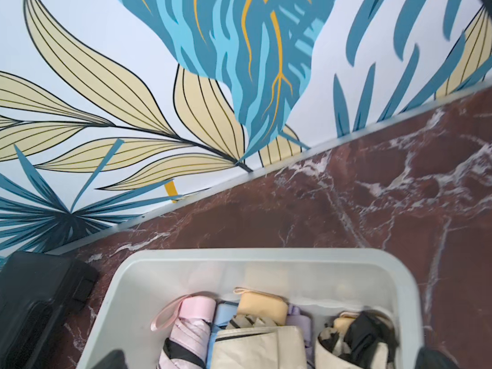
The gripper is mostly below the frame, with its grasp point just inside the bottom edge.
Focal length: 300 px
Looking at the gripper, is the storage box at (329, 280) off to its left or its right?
right

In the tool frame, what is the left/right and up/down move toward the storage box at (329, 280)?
5.0 cm to the right, then 10.1 cm down

